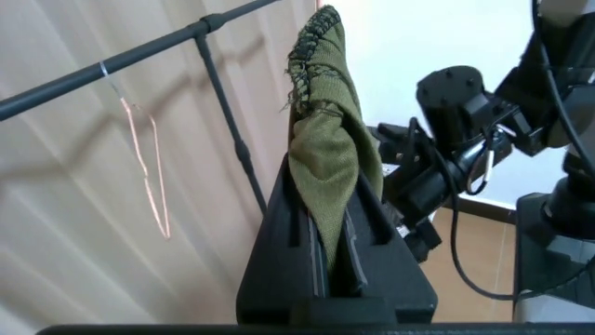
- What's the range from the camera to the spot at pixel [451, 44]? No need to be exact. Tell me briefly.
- Depth: 1.3 m.
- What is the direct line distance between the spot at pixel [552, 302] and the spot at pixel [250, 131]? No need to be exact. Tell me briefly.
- Looks like 1.0 m.
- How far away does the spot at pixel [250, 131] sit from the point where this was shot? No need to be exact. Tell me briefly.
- I'd say 1.2 m.
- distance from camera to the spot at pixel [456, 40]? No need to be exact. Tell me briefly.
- Roughly 1.3 m from the viewpoint.
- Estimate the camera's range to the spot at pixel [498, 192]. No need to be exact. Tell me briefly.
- Somewhere near 1.5 m.
